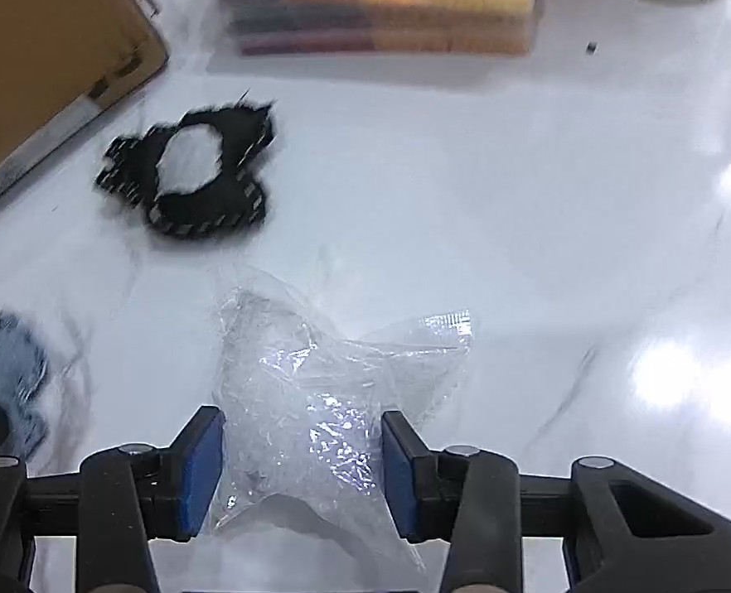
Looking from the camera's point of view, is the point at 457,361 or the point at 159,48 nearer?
the point at 457,361

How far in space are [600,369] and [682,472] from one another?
41 millimetres

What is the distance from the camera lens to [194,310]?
0.211m

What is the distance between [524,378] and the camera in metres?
0.180

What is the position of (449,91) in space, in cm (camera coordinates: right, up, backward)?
(3.2, 7.6, -22.1)

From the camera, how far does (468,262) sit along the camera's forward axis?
196 millimetres

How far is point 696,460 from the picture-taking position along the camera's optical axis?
6.25 inches

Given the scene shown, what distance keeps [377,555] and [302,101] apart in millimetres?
168

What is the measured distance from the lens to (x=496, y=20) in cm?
20.1

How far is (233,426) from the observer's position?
5.58 inches

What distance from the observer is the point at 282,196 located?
22.0cm

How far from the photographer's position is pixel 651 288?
0.590ft

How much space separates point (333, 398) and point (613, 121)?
14.2 centimetres

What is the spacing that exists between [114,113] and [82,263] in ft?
0.250

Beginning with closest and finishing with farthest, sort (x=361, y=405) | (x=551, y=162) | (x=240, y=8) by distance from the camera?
1. (x=361, y=405)
2. (x=551, y=162)
3. (x=240, y=8)

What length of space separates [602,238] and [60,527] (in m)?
0.172

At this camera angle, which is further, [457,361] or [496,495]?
[457,361]

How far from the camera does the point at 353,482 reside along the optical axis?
138 mm

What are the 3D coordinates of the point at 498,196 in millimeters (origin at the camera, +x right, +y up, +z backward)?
(45, 33, -202)

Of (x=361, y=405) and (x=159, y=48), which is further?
(x=159, y=48)

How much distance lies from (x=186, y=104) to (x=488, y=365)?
0.544ft

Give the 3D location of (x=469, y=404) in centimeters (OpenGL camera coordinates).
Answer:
(3.1, -3.2, -18.0)

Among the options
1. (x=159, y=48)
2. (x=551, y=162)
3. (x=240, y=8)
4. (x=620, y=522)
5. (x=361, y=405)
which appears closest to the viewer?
(x=620, y=522)
